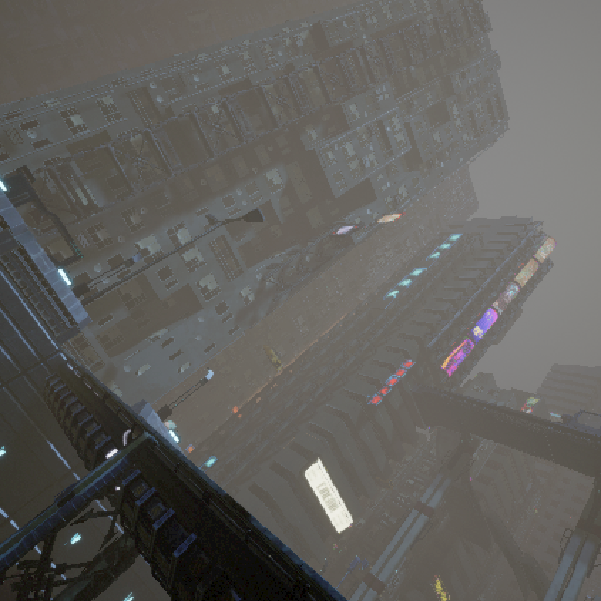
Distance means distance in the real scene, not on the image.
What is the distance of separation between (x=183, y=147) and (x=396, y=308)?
1534 inches

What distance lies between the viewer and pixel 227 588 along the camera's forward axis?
9.84 metres

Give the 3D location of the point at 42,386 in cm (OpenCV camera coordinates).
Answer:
(-1333, 430, 2617)

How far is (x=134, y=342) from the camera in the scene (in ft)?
152

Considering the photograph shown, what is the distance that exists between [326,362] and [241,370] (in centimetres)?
1781

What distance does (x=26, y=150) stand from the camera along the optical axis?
36.6m

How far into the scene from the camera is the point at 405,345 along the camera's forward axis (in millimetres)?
61329

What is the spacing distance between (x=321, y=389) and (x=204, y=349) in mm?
17246

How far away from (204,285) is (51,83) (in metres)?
42.7

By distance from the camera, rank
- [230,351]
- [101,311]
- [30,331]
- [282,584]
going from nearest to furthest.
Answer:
[282,584]
[30,331]
[101,311]
[230,351]

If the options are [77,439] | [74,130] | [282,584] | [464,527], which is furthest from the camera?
[464,527]

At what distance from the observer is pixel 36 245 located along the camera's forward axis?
2591 centimetres

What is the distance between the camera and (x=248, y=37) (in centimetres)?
4880

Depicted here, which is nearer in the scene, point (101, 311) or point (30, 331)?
point (30, 331)

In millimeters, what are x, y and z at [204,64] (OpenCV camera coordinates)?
(-9192, -23022, 43379)

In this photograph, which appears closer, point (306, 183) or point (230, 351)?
point (306, 183)

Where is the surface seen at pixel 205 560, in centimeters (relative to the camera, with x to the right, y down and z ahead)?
(-194, 549, 1070)

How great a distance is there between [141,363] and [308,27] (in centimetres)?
4008

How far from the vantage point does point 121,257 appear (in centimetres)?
4152

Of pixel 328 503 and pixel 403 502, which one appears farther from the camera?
pixel 403 502

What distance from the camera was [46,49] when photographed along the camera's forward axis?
62552 millimetres

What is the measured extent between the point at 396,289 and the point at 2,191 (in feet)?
181

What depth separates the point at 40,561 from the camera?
14.5m
